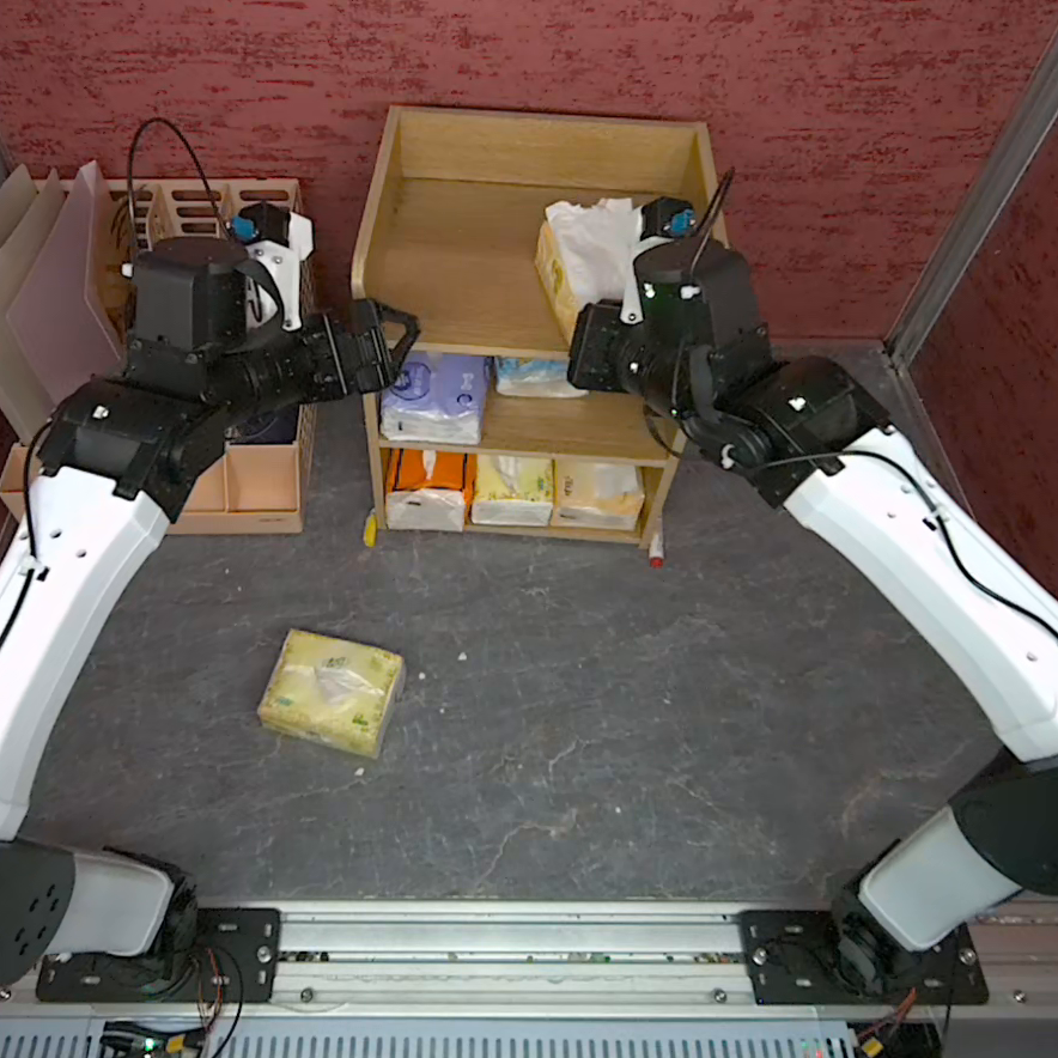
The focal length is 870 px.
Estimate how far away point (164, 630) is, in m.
0.954
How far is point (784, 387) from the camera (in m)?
0.512
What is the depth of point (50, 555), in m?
0.451
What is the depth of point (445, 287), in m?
0.834
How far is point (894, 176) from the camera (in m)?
1.069
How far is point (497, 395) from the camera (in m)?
0.934
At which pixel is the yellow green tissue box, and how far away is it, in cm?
(314, 681), 85.6 cm
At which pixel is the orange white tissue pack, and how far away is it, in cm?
(433, 491), 96.9 cm
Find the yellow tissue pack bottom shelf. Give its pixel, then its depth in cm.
(511, 491), 98.0 cm
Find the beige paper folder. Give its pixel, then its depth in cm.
(12, 243), 89.3 cm
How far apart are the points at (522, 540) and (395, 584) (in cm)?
16.0
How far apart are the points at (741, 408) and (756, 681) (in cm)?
52.5
